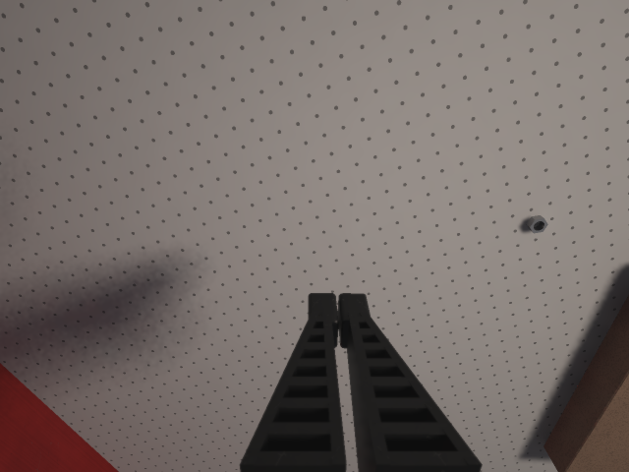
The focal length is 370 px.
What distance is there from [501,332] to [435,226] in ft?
0.36

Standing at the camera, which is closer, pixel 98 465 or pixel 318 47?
pixel 318 47

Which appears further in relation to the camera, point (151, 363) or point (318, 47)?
point (151, 363)

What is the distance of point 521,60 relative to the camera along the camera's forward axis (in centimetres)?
19.2

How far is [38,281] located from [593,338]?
0.41 metres

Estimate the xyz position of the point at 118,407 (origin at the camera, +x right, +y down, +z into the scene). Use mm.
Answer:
(-167, 146, 315)

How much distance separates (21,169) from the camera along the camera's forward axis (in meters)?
0.22

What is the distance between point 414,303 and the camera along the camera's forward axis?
26.4 cm

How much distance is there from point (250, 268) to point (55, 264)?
131 mm

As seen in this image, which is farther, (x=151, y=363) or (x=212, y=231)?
(x=151, y=363)

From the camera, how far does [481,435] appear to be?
13.06 inches

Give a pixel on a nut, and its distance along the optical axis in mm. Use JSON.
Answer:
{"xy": [540, 226], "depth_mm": 234}

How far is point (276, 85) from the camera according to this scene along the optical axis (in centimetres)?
19.8

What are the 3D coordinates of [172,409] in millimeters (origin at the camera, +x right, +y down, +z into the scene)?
(-122, 149, 316)

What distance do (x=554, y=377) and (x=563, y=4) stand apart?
26.6 cm

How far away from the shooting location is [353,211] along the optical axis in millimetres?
232

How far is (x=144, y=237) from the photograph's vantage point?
24.0 cm

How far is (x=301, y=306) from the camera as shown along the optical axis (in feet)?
0.87
